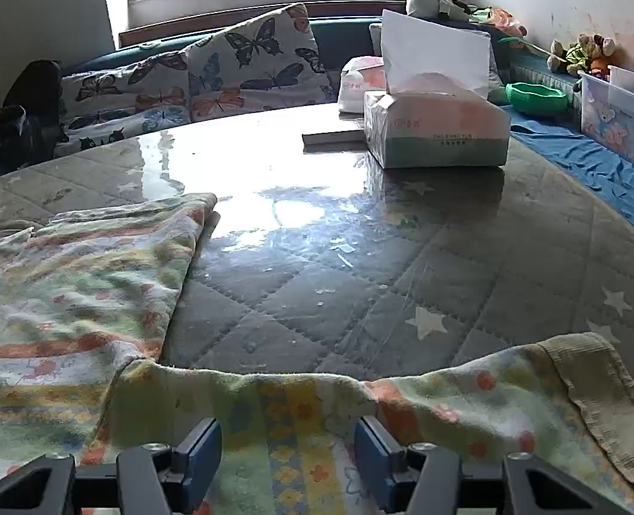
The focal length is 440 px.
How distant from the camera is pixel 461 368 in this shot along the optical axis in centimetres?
18.1

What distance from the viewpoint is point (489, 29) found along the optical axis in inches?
76.92

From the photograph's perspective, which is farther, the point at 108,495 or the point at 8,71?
the point at 8,71

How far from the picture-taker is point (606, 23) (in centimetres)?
143.1

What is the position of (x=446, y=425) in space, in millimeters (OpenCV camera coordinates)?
(51, 63, 156)

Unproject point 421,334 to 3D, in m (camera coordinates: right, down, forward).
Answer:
(0.053, 0.038, 0.216)

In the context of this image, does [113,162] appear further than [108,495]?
Yes

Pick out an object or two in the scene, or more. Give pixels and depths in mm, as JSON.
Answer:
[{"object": "tissue box", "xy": [437, 128], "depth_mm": 366}, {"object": "cuff", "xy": [614, 415], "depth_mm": 157}]

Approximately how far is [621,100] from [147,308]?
1.653m

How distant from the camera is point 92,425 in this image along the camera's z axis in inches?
6.50

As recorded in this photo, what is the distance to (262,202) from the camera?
0.348m

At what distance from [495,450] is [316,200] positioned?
9.40 inches

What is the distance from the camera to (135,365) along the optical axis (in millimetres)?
181

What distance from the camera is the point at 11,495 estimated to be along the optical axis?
0.060 m

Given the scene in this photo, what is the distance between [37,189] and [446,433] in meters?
0.505

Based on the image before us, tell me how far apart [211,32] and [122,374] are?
6.765ft

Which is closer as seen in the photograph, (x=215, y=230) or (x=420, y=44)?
(x=215, y=230)

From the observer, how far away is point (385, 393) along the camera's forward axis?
0.556ft
